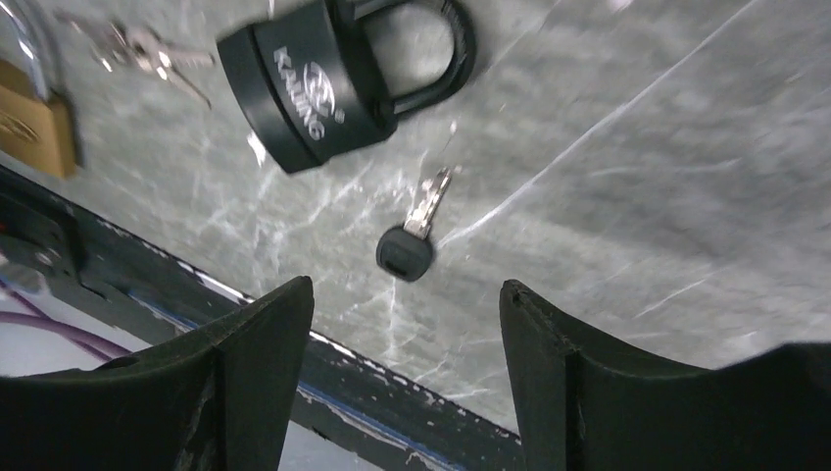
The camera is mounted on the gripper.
**In the picture, if the key seen at (405, 252) slid a little to the left, would the sideways gap between the key seen at (405, 252) and the yellow padlock seen at (35, 120) widen?**
no

**If a gripper meant to grasp the leftmost of the yellow padlock seen at (35, 120) or the black KAIJING padlock seen at (321, 110) in the image slipped onto the other one, which did it end up grasping?**
the black KAIJING padlock

**A robot reported the black KAIJING padlock seen at (321, 110) as the more distant object compared with the yellow padlock seen at (35, 120). Was that report accurate?**
no

**To get the black KAIJING padlock seen at (321, 110) sharp after focusing on the yellow padlock seen at (35, 120), would the focus have to move closer in?**
yes

